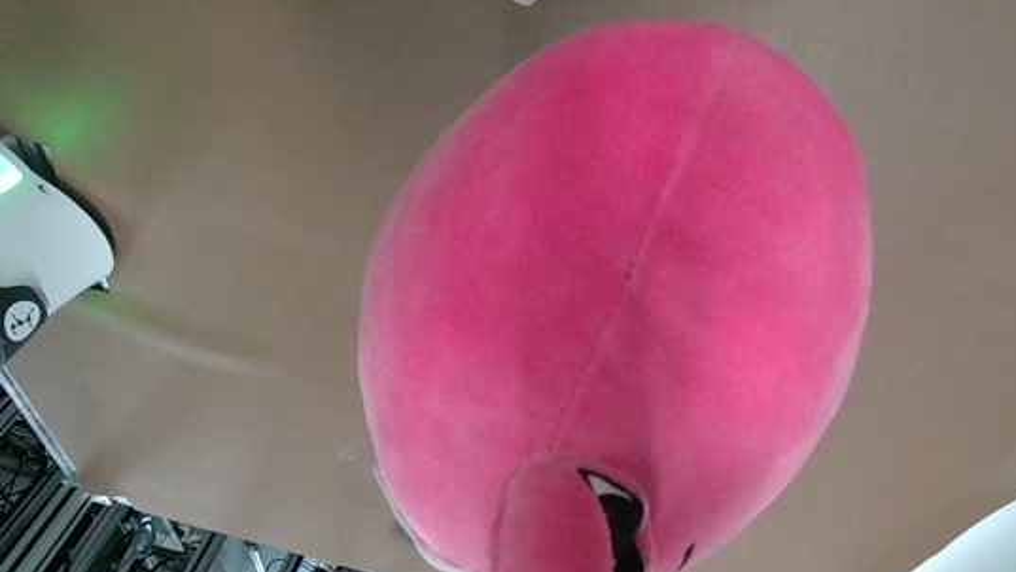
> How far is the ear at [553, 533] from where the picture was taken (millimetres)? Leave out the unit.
138
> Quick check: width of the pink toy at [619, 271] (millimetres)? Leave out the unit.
123
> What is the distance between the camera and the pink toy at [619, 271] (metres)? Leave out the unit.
0.17
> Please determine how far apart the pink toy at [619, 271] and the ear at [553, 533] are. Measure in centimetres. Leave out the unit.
7
